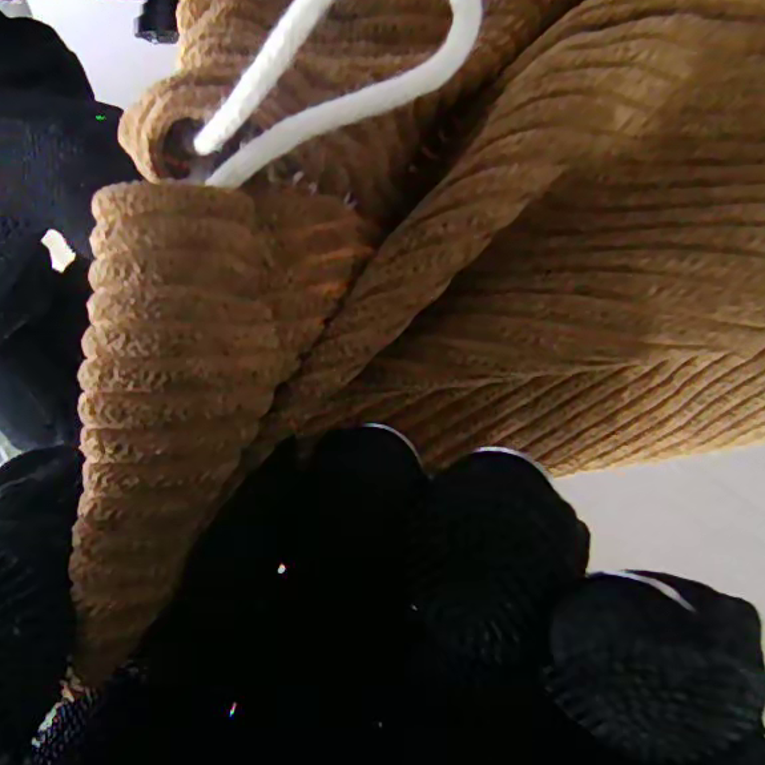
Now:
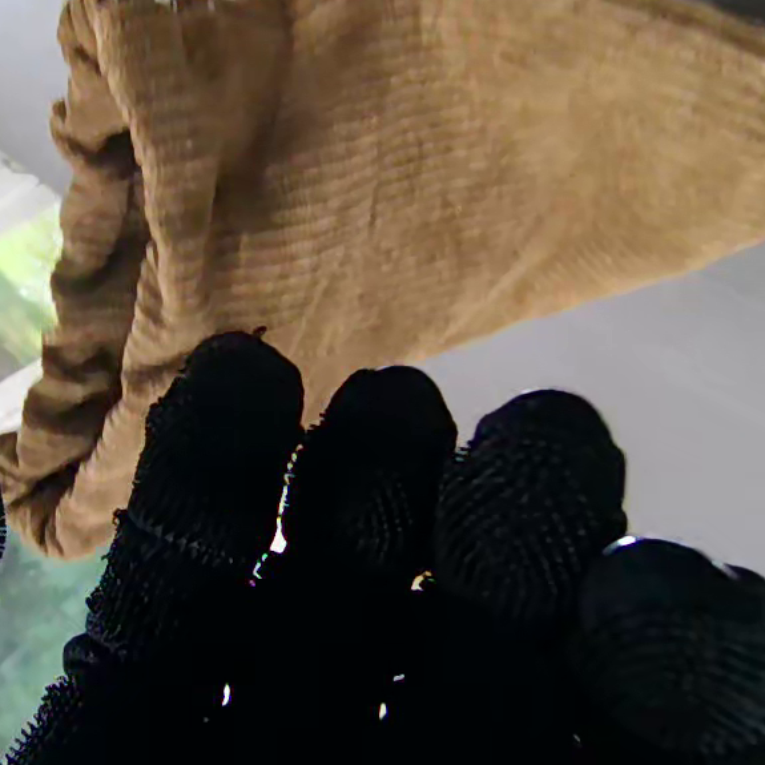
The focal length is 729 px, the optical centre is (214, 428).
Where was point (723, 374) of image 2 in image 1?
out of view
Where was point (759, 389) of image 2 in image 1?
out of view
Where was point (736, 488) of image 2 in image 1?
out of view
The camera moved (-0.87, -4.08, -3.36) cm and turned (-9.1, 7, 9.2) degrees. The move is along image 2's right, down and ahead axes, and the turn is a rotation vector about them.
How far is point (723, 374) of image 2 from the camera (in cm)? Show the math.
In image 1: out of view, so can't triangulate
Depth: about 27.2 cm
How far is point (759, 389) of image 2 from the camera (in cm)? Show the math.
In image 1: out of view, so can't triangulate
Depth: about 26.5 cm
